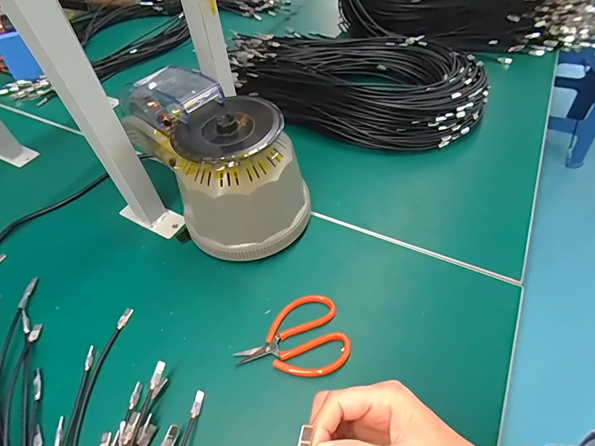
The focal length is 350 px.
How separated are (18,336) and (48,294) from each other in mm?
54

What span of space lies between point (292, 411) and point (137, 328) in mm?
191

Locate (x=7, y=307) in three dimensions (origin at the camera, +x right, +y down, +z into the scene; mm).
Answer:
(-344, 100, 419)

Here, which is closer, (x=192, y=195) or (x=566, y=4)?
(x=192, y=195)

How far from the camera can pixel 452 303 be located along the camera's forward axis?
403 mm

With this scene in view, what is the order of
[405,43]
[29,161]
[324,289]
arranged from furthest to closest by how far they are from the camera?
[405,43]
[29,161]
[324,289]

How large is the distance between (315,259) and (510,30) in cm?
65.8

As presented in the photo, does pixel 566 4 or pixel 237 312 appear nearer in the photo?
pixel 237 312

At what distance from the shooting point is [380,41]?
69.8cm

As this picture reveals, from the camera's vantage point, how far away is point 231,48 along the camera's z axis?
0.781 m

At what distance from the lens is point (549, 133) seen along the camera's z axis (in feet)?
4.768

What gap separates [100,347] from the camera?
0.380 metres

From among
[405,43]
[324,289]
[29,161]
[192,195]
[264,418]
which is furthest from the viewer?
[405,43]

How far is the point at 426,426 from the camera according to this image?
214 mm

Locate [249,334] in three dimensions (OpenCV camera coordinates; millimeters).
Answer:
(-51, 119, 377)

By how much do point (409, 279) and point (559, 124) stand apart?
1395 mm

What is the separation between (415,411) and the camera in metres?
0.220

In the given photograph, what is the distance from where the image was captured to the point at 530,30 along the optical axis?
71.1cm

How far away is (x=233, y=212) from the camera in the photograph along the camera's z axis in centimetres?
38.0

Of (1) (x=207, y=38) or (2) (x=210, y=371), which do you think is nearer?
(2) (x=210, y=371)

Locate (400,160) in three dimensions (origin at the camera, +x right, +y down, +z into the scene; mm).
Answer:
(155, -93, 531)

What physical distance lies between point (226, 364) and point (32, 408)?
191mm

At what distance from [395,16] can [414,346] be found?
661 millimetres
